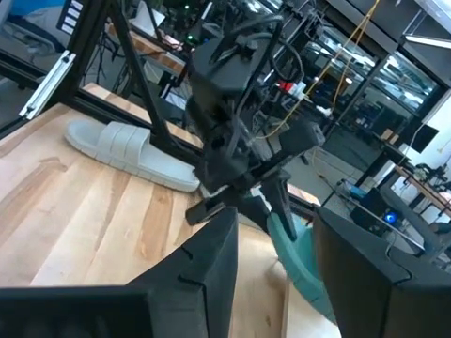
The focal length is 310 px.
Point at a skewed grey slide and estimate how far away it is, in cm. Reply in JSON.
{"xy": [115, 144], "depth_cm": 53.2}
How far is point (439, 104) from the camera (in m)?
4.891
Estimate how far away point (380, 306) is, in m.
0.062
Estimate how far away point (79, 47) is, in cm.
58.1
